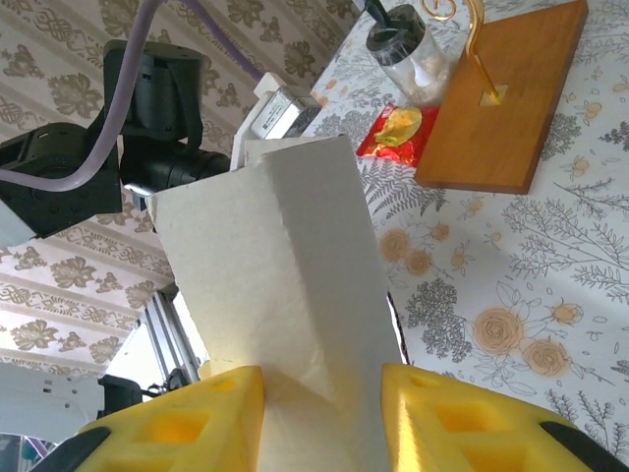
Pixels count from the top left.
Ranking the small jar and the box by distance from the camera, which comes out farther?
small jar

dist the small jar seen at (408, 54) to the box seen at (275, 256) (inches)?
16.2

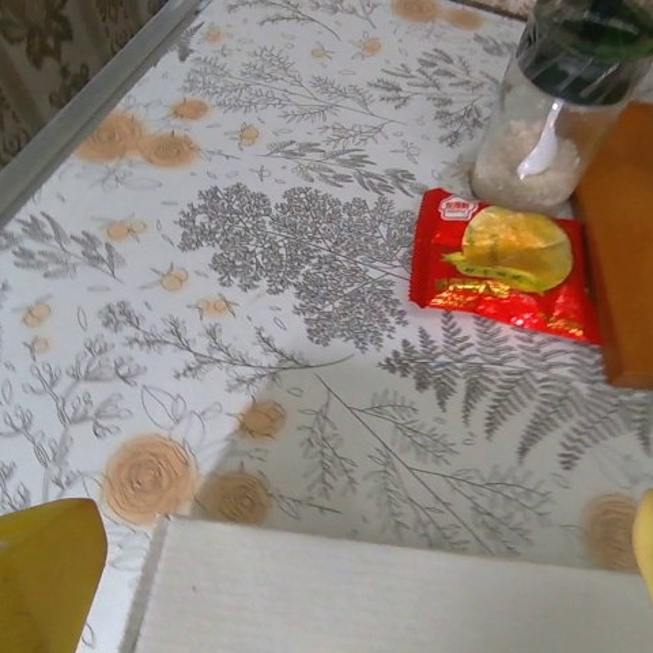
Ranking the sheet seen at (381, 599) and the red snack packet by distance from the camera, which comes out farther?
red snack packet

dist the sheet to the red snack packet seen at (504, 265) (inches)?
7.0

